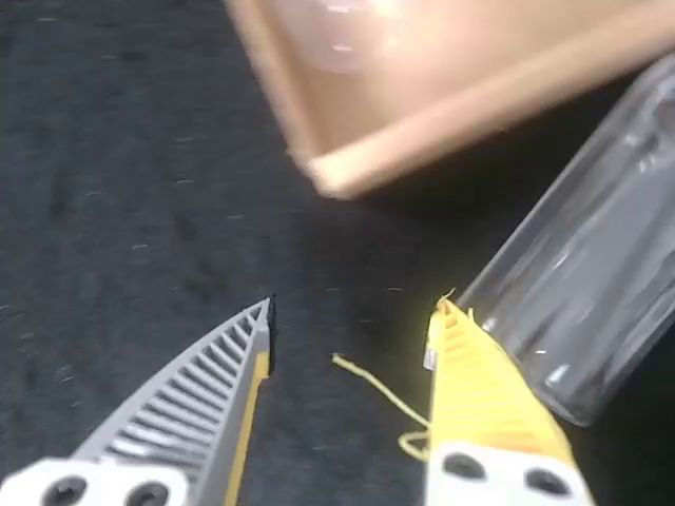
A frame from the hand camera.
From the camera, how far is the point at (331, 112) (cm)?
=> 15.2 centimeters
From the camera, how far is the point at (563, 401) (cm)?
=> 14.2 centimeters
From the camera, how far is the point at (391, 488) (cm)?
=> 15.0 centimeters
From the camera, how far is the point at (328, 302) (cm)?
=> 15.3 centimeters
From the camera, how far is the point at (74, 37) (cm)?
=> 16.6 centimeters
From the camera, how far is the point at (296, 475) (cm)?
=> 15.4 centimeters
